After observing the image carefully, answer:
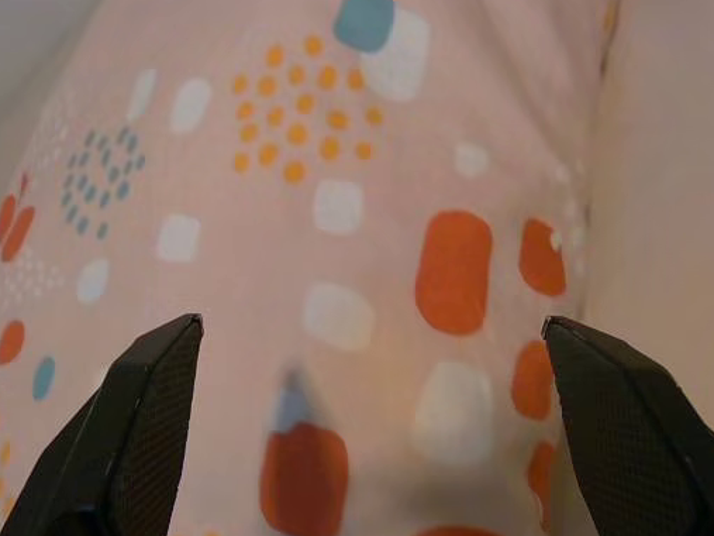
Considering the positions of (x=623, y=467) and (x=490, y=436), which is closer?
(x=623, y=467)

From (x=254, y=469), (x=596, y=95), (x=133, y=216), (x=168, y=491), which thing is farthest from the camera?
(x=596, y=95)

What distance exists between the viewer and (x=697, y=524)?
71 mm

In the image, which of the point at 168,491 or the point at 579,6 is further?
the point at 579,6

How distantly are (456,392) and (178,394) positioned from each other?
0.097 metres

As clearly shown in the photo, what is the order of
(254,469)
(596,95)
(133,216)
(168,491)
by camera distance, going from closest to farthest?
(168,491)
(254,469)
(133,216)
(596,95)

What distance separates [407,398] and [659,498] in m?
0.090

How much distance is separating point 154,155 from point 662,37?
0.231 meters

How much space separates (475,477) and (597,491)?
3.15 inches

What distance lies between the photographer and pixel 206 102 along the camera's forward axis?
0.197 metres

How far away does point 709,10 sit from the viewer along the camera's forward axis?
0.260m

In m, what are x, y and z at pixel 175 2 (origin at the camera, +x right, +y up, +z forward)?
(-0.072, 0.106, 0.222)

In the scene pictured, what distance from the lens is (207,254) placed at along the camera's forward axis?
0.177 m

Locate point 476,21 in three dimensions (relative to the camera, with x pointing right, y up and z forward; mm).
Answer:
(43, 89, 209)

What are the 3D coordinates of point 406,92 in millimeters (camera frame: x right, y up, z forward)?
(16, 59, 193)

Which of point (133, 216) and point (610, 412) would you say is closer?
point (610, 412)

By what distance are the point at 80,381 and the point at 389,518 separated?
0.103 m

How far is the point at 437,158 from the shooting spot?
0.188 metres

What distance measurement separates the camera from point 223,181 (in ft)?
0.606

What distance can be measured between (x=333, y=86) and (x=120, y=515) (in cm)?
15.4

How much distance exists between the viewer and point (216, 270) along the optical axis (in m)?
0.175

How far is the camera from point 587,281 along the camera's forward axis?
233 mm

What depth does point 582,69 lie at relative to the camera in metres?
0.261
